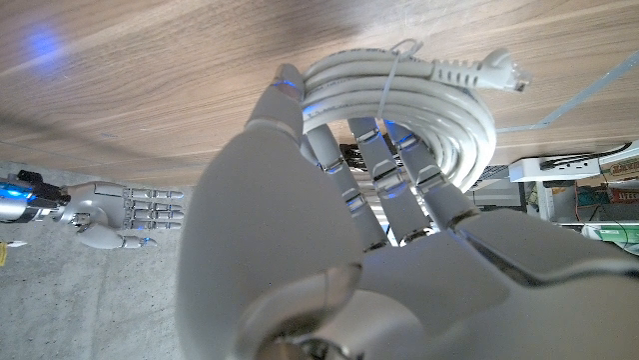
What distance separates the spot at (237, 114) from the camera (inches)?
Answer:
13.5 in
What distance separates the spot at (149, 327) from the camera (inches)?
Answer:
37.2 in
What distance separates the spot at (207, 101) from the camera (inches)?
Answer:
12.1 in
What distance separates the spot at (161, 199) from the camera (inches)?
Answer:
20.4 in
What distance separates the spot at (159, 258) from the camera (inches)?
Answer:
39.3 in
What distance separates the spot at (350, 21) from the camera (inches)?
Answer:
7.3 in
